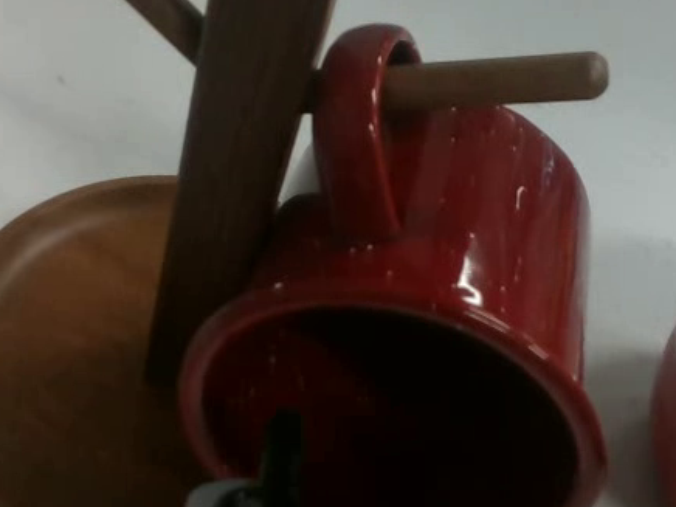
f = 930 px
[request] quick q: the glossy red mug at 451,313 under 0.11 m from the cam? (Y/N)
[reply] N.
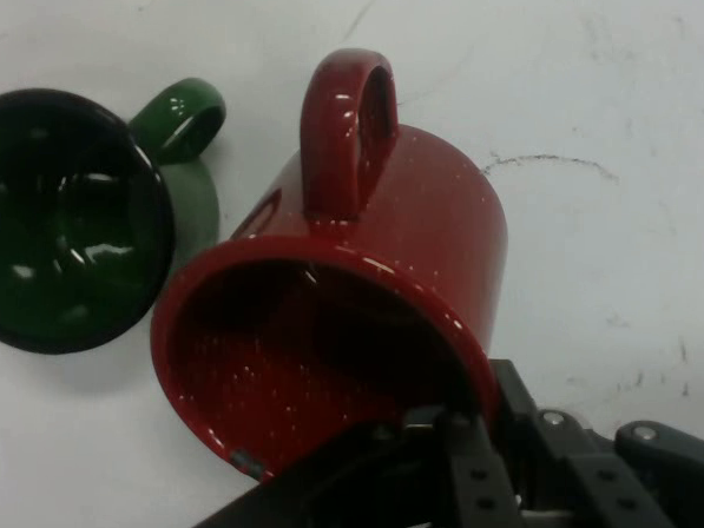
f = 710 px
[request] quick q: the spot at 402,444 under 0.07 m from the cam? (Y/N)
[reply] N.
